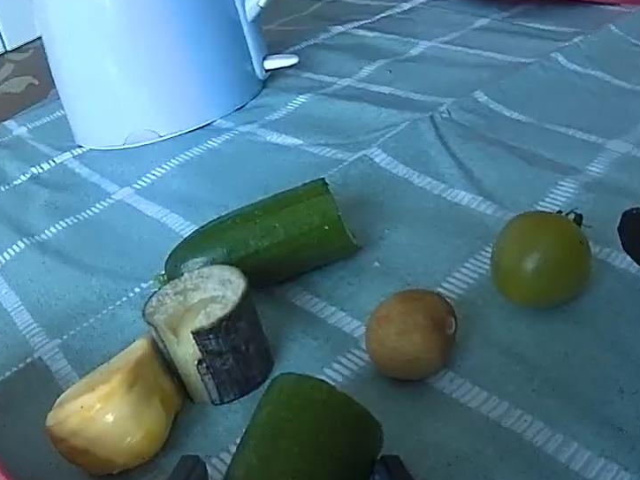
**Question:** In an unmirrored copy of the camera image, which side of the green tomato seen at (542,256) would the yellow chunk appear on: left or right?
**Answer:** left

**Question:** If the yellow chunk were pushed to the left in the image, would it end up nearer the photo's centre?
**Answer:** no

**Question:** If the arm carries something sideways from the green tomato seen at (542,256) to the small tan oval fruit seen at (409,336), which direction does it move across the picture, right or left?
**Answer:** left

